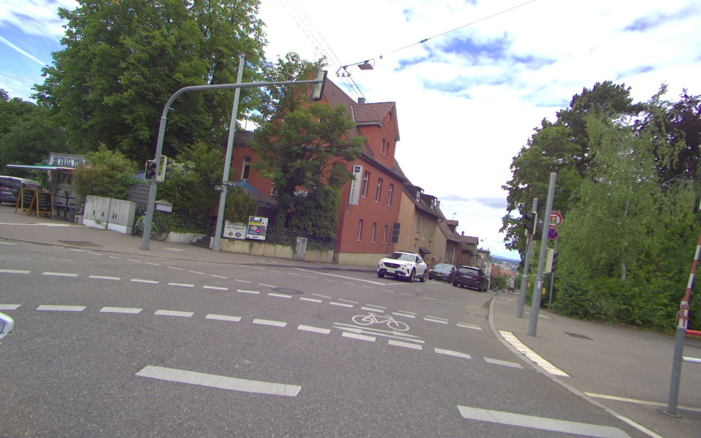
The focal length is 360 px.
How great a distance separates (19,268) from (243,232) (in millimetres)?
10206

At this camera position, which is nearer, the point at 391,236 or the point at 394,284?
the point at 394,284

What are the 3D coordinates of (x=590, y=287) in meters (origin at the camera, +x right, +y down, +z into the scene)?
(7.54, 1.78, 11.41)

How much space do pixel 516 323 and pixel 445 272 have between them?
59.6 ft

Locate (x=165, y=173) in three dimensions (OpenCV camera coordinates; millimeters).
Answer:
(-6687, -1918, 12952)

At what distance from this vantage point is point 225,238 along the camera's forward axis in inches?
656

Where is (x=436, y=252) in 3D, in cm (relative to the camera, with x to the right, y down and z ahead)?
(1226, 328, 5247)

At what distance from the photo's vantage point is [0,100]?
46.7 metres

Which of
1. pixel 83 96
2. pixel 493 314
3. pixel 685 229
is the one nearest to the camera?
pixel 493 314

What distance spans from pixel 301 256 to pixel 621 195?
13812mm

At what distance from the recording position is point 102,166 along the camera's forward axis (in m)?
16.2

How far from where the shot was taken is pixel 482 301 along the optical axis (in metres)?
14.5

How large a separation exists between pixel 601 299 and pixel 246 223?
14103 millimetres

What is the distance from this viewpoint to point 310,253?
20.5 m

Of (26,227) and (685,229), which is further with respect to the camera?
(26,227)

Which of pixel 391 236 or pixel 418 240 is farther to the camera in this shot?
pixel 418 240

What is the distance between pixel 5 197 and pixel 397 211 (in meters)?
27.2

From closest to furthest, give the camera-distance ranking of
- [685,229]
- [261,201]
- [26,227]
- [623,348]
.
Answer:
[623,348]
[685,229]
[26,227]
[261,201]

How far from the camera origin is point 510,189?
38784 millimetres

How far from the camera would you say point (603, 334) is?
9.37 meters

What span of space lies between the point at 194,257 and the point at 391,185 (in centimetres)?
2013

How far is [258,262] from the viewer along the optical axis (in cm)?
1476

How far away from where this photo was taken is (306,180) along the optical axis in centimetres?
1720
